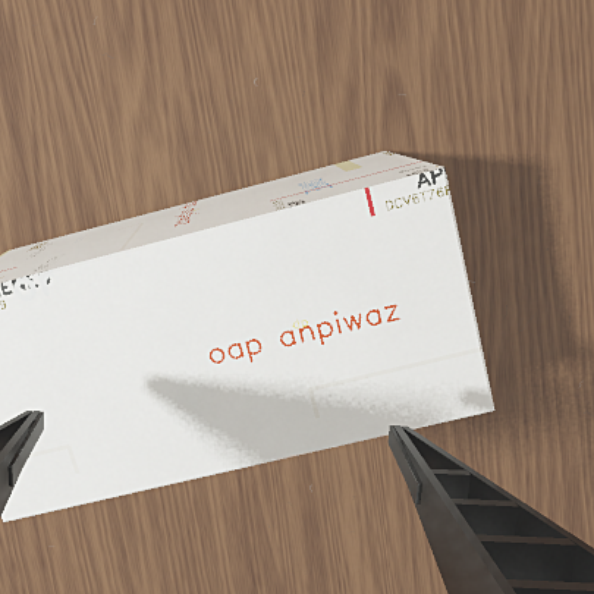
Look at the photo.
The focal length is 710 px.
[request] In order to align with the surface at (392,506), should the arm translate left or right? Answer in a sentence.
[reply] The surface at (392,506) lies to the gripper's right.
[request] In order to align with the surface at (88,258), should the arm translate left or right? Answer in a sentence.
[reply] The surface at (88,258) lies to the gripper's left.
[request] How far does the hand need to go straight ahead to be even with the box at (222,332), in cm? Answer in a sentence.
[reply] Depth-wise, along the approach, the box at (222,332) lies in front of the fingers by 3.4 centimeters.
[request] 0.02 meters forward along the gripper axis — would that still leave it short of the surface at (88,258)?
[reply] yes
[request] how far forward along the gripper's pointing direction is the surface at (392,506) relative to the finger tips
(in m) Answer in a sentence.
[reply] The fingertips would draw even with the surface at (392,506) after a forward move of 0.104 meters.
